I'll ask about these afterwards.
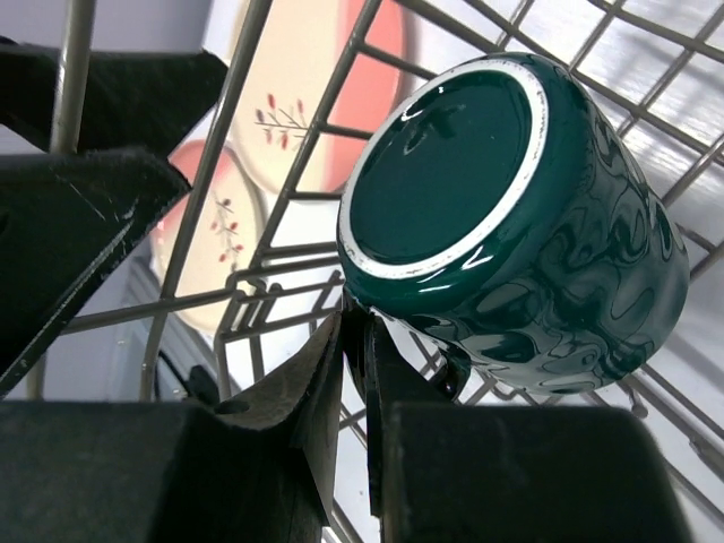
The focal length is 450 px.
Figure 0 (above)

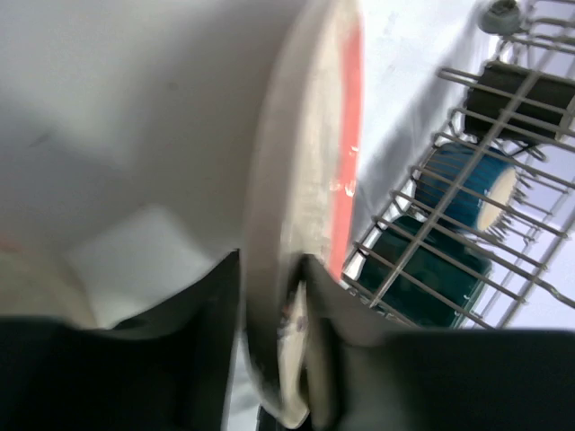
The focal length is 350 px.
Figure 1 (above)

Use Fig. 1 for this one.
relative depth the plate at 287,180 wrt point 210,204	-96 millimetres.
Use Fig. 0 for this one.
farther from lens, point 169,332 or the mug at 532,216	Point 169,332.
